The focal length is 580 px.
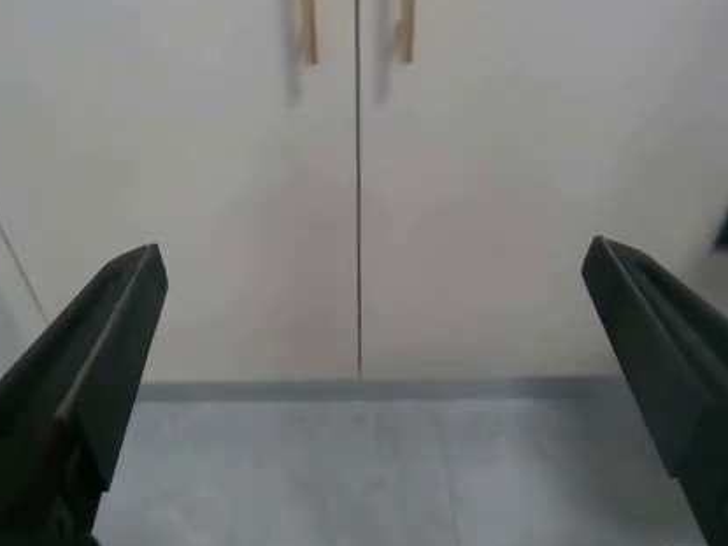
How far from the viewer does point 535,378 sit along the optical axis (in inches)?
34.73

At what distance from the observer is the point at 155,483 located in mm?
778

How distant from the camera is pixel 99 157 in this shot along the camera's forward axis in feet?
1.80

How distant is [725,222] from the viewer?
0.65 meters

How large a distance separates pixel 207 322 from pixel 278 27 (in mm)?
377

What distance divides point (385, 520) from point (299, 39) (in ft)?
1.98

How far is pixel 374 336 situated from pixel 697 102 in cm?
43.3

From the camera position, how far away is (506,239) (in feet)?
2.12

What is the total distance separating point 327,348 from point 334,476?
7.74 inches

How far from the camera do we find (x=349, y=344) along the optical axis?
755mm

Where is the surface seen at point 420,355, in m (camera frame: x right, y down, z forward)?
(0.074, 0.113, 0.776)

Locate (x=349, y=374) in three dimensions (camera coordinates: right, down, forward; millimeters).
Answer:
(-22, 144, 797)

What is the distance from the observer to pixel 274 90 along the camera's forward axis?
0.52 m

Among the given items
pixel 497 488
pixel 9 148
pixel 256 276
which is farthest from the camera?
pixel 497 488

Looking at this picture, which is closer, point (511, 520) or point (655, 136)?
point (655, 136)

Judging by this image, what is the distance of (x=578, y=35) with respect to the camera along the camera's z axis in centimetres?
50.0

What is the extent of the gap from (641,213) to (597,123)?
13.3cm

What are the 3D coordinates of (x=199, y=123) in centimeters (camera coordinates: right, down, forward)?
(-15.7, -14.1, 53.2)

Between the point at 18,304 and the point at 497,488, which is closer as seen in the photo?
the point at 18,304

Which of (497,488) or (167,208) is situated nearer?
(167,208)

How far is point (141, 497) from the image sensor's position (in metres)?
0.76

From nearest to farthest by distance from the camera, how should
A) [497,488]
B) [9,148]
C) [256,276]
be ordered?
1. [9,148]
2. [256,276]
3. [497,488]

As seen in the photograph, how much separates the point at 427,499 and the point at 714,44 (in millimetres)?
620
